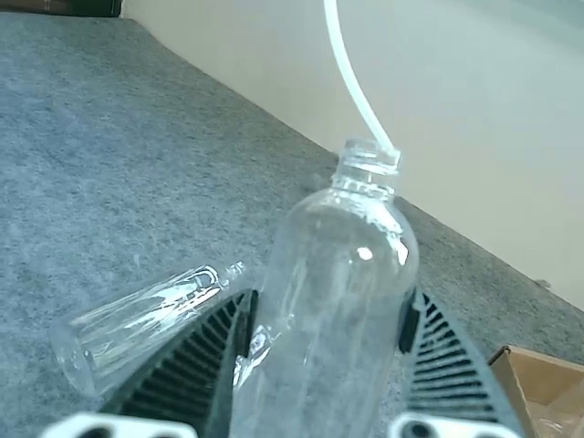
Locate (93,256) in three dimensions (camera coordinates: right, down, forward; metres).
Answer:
(-0.134, 0.024, 0.264)

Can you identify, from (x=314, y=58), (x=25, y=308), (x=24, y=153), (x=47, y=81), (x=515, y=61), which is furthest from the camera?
(x=314, y=58)

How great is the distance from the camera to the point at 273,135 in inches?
19.51

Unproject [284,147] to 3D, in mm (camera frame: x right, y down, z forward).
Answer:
(-22, -84, 480)

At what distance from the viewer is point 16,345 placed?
20.5 cm

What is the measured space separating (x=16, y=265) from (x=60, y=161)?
115mm

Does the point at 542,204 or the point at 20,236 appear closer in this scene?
the point at 20,236

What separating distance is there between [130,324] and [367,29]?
378 mm

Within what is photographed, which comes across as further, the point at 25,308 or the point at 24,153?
the point at 24,153

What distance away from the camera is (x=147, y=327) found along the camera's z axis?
0.756 ft

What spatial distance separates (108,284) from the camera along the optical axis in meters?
0.251

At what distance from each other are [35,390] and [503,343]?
0.318m

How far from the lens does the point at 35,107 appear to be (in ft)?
1.229

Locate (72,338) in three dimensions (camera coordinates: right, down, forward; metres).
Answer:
(-0.121, 0.063, 0.218)

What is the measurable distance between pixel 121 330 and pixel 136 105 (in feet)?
0.957

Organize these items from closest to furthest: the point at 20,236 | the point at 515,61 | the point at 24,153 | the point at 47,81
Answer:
the point at 20,236, the point at 24,153, the point at 515,61, the point at 47,81

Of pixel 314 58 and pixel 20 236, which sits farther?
pixel 314 58

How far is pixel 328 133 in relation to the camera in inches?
20.04

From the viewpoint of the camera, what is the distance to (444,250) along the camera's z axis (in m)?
0.416

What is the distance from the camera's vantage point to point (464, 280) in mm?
384

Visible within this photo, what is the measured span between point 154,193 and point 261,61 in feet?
0.917

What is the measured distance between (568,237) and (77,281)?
1.370 ft

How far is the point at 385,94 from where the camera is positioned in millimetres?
457
